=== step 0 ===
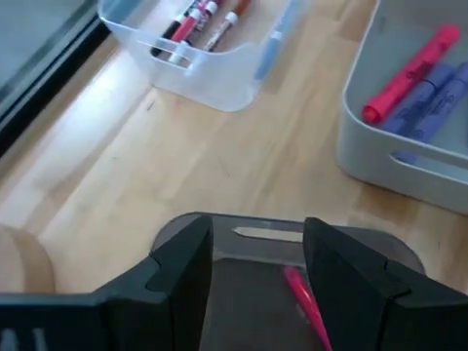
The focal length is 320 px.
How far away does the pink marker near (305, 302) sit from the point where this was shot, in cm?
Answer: 21.7 cm.
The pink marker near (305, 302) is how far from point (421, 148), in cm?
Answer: 12.4 cm.
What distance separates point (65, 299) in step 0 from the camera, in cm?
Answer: 3.4 cm.
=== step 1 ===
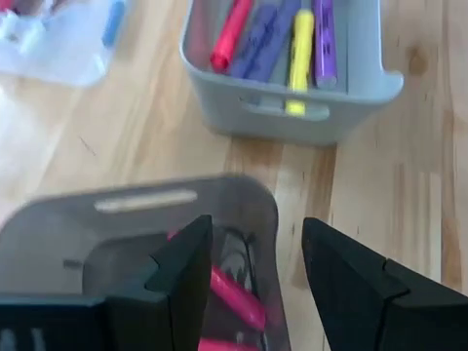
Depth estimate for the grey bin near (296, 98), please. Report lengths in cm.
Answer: 19.3 cm.
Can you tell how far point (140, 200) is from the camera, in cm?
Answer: 18.5 cm.
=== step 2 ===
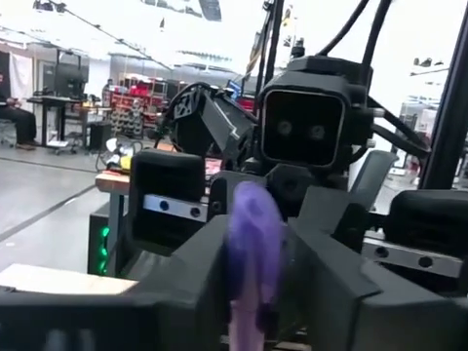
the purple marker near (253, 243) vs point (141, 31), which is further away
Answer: Point (141, 31).
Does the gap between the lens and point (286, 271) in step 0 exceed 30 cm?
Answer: Nope.
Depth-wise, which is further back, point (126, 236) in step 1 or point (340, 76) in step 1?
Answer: Point (340, 76) in step 1.
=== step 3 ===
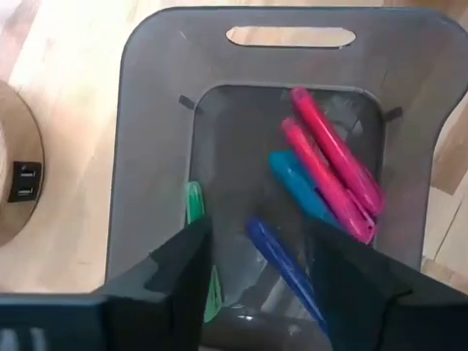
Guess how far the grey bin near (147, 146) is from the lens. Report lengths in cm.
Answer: 15.9 cm.
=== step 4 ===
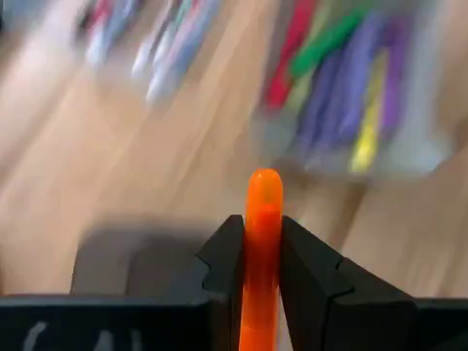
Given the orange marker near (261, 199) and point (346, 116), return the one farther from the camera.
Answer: Point (346, 116).
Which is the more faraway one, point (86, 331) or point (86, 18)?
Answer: Point (86, 18).
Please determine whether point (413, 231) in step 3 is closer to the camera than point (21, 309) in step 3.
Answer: Nope.
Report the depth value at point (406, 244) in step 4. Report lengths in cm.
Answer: 29.3 cm.
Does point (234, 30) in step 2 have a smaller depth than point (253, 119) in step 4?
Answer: Nope.
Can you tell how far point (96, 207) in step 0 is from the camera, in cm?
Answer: 28.1 cm.
